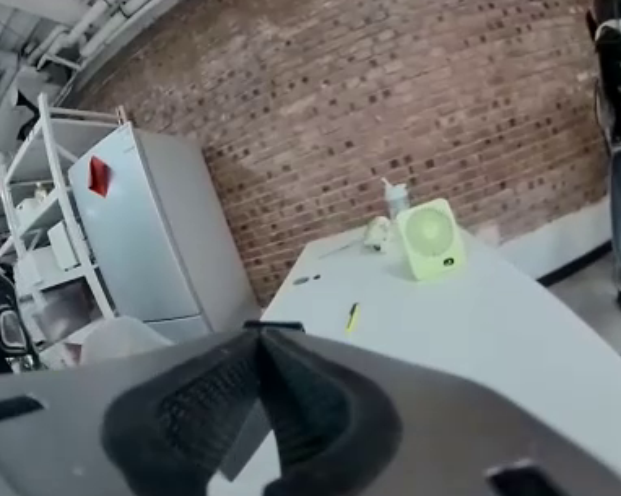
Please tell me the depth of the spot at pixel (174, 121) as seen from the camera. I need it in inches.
51.3 in

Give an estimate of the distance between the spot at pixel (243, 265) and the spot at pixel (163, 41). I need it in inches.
65.0 in

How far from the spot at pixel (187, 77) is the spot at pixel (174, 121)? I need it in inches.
12.0 in

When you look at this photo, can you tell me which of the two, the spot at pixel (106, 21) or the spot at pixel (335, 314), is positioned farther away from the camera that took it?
the spot at pixel (106, 21)

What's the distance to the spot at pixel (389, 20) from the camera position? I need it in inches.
39.3 in

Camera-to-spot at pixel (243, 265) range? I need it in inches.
58.0 in

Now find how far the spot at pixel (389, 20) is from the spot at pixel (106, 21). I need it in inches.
72.4 in

